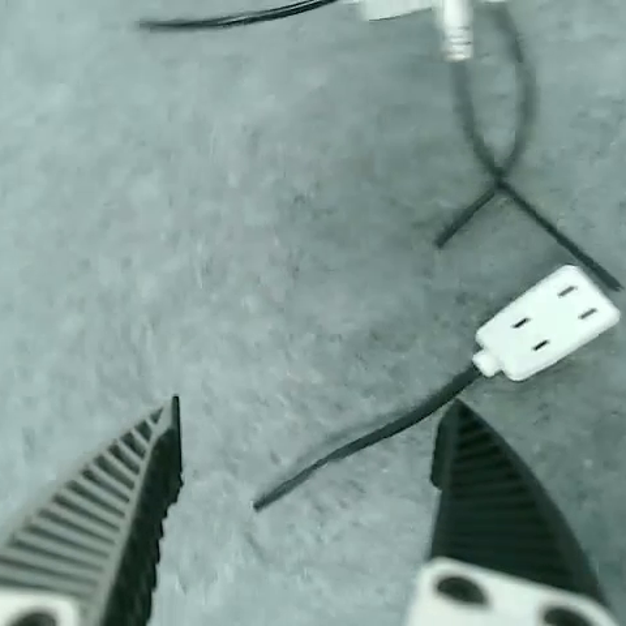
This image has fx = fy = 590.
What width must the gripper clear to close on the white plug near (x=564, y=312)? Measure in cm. 3.0
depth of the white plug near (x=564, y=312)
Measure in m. 0.244
